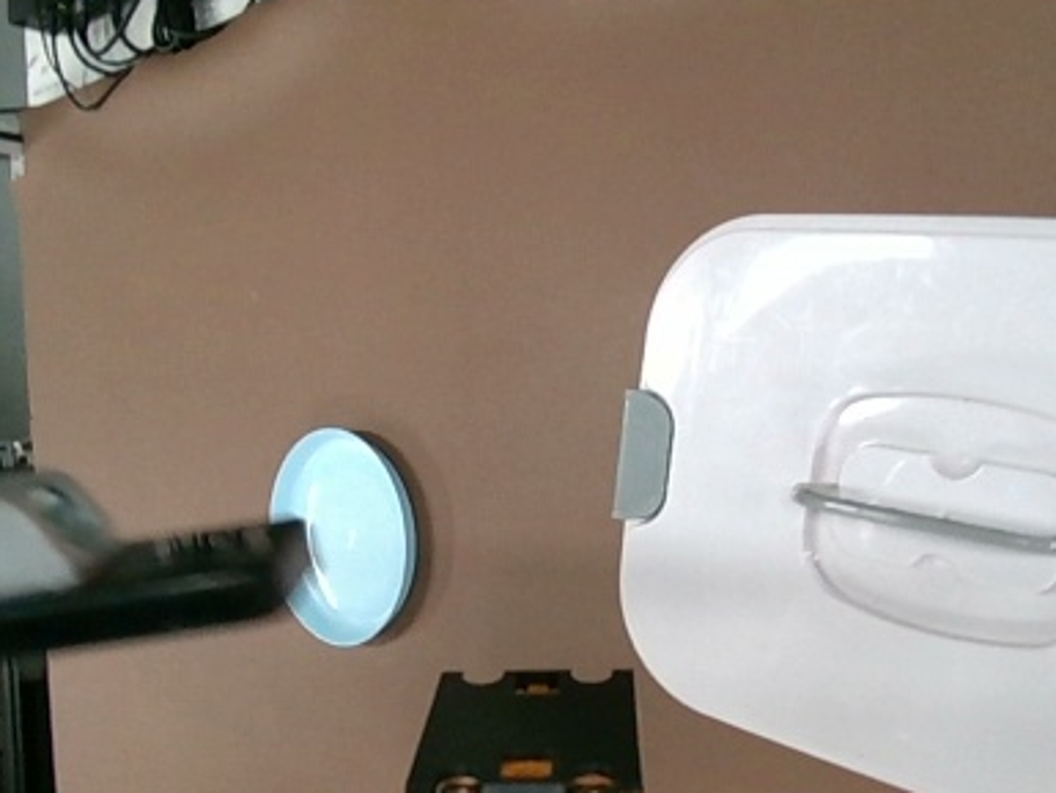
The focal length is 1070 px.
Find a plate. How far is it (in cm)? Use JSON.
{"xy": [341, 487], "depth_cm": 89.0}
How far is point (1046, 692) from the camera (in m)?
0.409
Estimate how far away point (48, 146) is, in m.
1.206
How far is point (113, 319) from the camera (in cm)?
113.5
